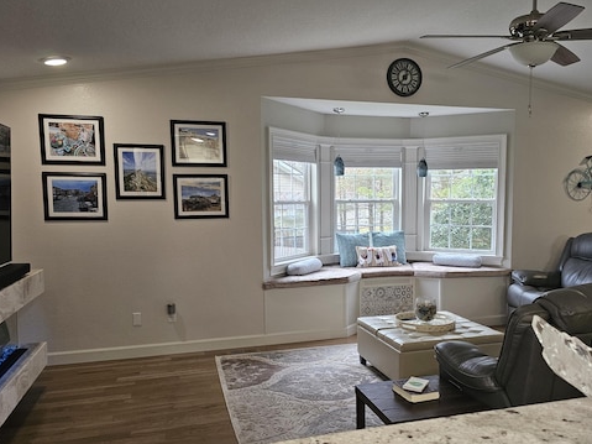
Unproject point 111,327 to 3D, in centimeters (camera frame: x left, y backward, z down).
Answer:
(166, -489, 95)

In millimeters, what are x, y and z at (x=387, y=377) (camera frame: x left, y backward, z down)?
(-700, -3991, 1192)

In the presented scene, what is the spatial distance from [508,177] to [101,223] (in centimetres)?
425

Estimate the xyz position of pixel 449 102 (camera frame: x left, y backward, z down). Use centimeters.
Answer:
(-163, -561, -127)

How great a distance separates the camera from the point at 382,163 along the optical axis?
640cm

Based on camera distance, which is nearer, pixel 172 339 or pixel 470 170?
pixel 172 339

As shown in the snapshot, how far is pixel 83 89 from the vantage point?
4.75 meters

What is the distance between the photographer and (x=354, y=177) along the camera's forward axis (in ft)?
21.0

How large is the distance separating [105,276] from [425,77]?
3.68 metres

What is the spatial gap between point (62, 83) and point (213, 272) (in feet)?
6.76

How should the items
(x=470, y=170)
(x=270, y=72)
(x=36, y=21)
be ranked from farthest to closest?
(x=470, y=170), (x=270, y=72), (x=36, y=21)

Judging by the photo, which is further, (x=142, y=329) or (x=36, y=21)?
(x=142, y=329)

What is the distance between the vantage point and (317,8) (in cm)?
386

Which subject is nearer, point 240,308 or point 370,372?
point 370,372

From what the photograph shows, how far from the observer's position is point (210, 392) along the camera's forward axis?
3985 millimetres

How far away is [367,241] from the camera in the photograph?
624cm

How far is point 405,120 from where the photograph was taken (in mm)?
6463

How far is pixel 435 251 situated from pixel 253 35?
3.47 m

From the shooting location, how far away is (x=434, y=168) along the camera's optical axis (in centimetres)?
637

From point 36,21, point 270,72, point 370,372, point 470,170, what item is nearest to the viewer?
point 36,21

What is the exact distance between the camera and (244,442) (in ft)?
10.4

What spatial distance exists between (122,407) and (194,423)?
64 centimetres

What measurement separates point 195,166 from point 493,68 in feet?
10.8
